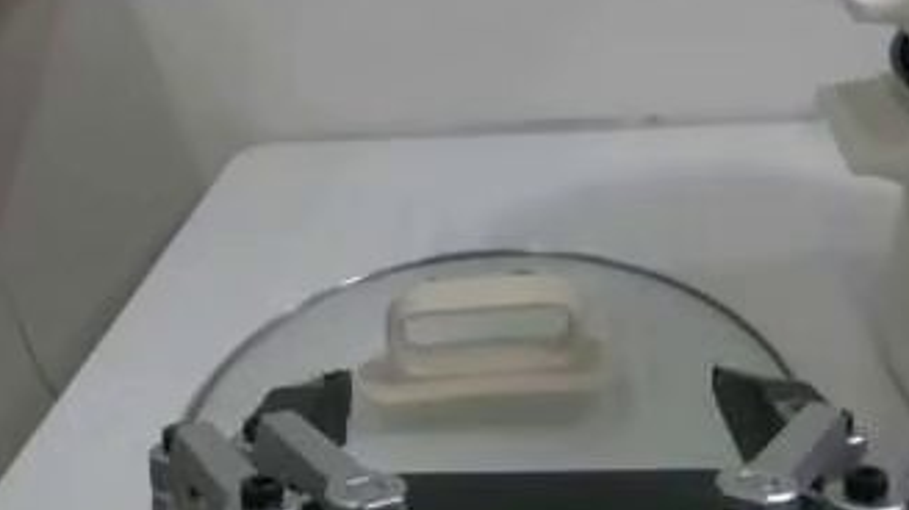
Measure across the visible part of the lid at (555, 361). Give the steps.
Actual span ≈ 27.4 cm
Opposite edges: (228, 361), (780, 361)
Span in pixels = 780 - 228 = 552 px
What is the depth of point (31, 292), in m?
0.820
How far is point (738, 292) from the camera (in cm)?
49.8
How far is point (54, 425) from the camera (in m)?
0.429
